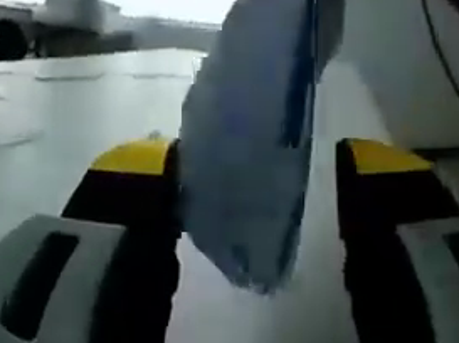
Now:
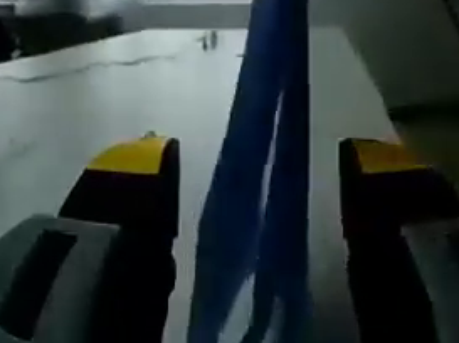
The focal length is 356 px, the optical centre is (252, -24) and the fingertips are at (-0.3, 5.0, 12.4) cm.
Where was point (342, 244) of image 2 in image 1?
[338, 246]
